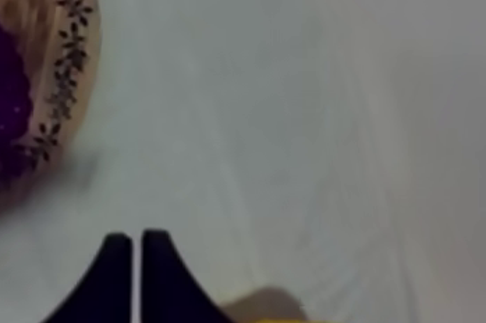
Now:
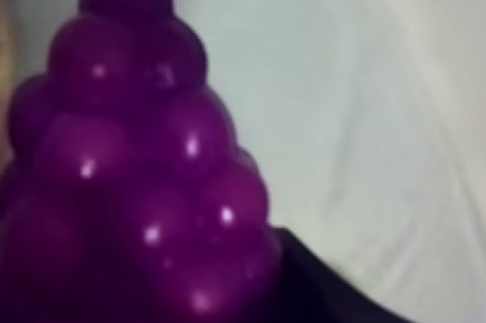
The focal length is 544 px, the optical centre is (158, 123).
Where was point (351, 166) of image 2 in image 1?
[317, 214]
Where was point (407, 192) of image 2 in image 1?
[355, 246]
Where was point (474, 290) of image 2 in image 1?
out of view
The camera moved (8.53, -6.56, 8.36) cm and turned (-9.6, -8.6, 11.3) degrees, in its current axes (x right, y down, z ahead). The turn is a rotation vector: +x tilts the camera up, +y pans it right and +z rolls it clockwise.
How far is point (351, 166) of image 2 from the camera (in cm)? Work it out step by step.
Match in image 1: (317, 214)
Lens distortion: too large to triangulate
Estimated depth ≈ 39.4 cm
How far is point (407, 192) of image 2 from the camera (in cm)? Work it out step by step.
Match in image 1: (355, 246)
Lens distortion: too large to triangulate
Estimated depth ≈ 41.1 cm
